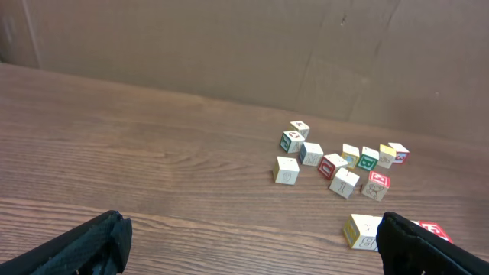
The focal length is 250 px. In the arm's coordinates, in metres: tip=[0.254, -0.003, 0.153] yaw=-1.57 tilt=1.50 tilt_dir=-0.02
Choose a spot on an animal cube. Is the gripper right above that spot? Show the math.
Animal cube: at (286, 169)
Where the gripper would land: below the picture
Offset right in the picture ≈ 0.086 m
Offset up in the picture ≈ 0.223 m
Picture right, in the arm's axes = (cos(yaw), sin(yaw)) = (cos(-1.57), sin(-1.57)) = (0.001, -1.000)
Picture up, in the arm's axes = (-sin(yaw), cos(yaw)) = (1.000, 0.001)
Move = offset right * picture right + offset up * picture up = 0.086 * (0.001, -1.000) + 0.223 * (1.000, 0.001) = (0.223, -0.086) m
Target = tip + move = (0.254, -0.003) + (0.223, -0.086) = (0.477, -0.089) m
Length of the move = sqrt(0.223^2 + (-0.086)^2) = 0.239 m
Lined up (within 0.02 m)? 0.239 >= 0.02, so no
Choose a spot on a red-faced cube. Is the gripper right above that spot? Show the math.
Red-faced cube: at (333, 163)
Where the gripper would land: below the picture
Offset right in the picture ≈ 0.169 m
Offset up in the picture ≈ 0.257 m
Picture right, in the arm's axes = (cos(yaw), sin(yaw)) = (cos(-1.57), sin(-1.57)) = (0.001, -1.000)
Picture up, in the arm's axes = (-sin(yaw), cos(yaw)) = (1.000, 0.001)
Move = offset right * picture right + offset up * picture up = 0.169 * (0.001, -1.000) + 0.257 * (1.000, 0.001) = (0.257, -0.169) m
Target = tip + move = (0.254, -0.003) + (0.257, -0.169) = (0.511, -0.172) m
Length of the move = sqrt(0.257^2 + (-0.169)^2) = 0.308 m
Lined up (within 0.02 m)? 0.308 >= 0.02, so no
